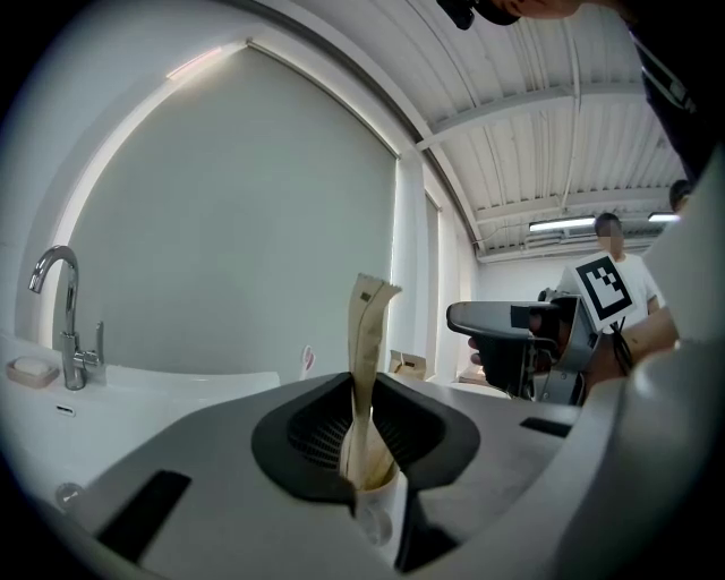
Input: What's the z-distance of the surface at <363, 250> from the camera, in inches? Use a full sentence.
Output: Measured from the camera, the surface at <363, 250> is 40.8 inches away.
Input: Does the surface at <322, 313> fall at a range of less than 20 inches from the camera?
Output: Nope.
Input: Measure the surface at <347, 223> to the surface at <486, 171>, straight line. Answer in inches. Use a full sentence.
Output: The vector from the surface at <347, 223> to the surface at <486, 171> has a length of 85.6 inches.
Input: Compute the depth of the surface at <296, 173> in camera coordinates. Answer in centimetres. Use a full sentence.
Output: Measured from the camera, the surface at <296, 173> is 71.2 centimetres away.
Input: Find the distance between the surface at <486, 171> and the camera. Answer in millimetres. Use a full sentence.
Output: The z-distance from the camera to the surface at <486, 171> is 1655 millimetres.
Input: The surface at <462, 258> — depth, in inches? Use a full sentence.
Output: From the lens, the surface at <462, 258> is about 97.2 inches away.
